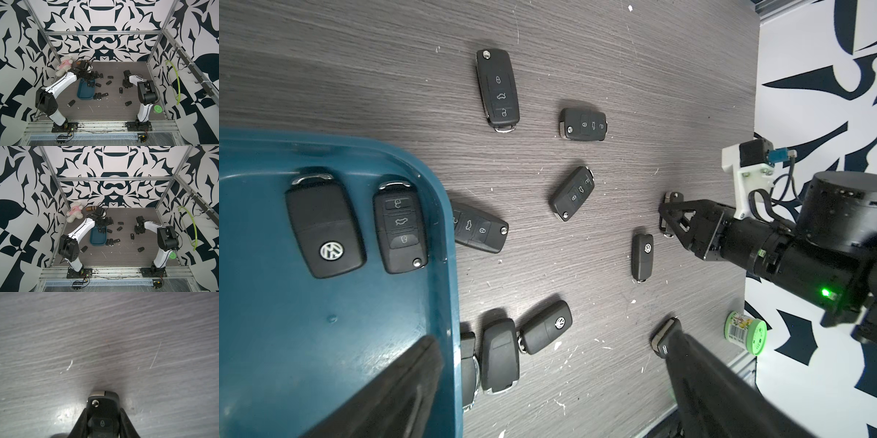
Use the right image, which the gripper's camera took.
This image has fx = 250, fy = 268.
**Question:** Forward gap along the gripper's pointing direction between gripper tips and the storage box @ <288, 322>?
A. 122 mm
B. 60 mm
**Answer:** B

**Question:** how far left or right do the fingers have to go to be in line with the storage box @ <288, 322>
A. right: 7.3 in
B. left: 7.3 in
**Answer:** B

